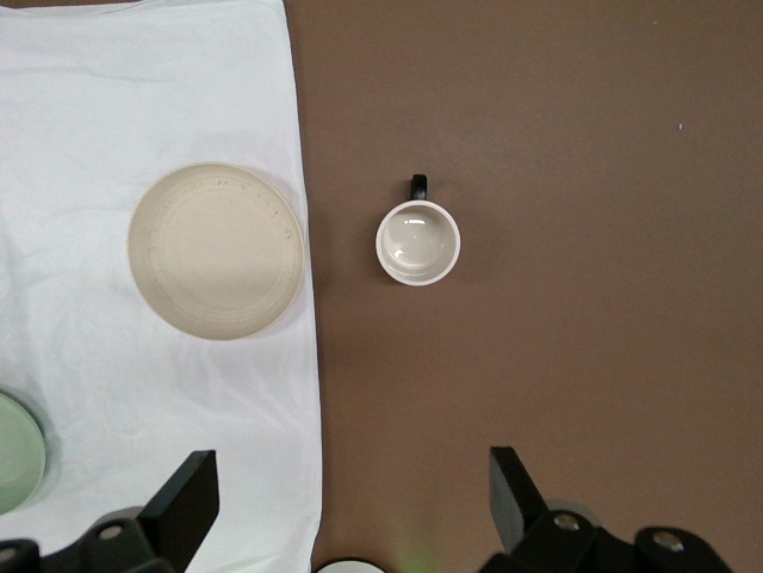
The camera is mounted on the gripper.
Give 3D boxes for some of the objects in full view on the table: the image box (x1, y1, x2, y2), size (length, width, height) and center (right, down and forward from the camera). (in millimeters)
1. white mug: [376, 174, 460, 286], [119, 104, 40], [49, -61, 586] mm

